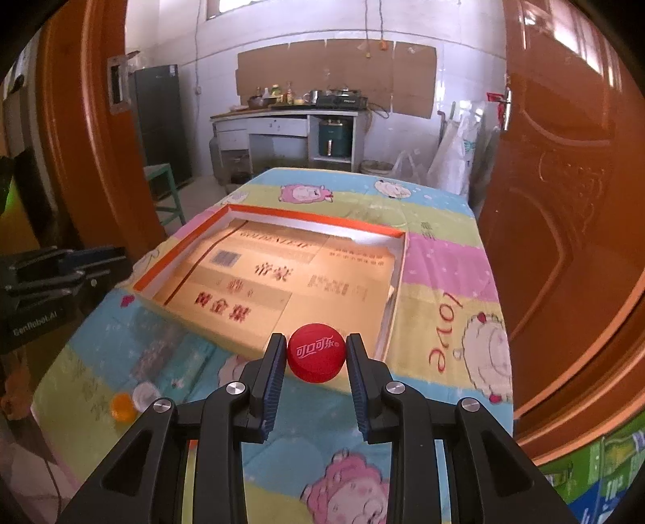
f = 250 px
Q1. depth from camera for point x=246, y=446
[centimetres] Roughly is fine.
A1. about 16 cm

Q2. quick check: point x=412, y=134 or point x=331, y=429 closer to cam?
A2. point x=331, y=429

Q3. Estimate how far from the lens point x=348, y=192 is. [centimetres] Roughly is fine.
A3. about 51 cm

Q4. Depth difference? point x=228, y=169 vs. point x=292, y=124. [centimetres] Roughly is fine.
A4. about 49 cm

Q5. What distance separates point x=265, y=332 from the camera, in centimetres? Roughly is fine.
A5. about 24 cm

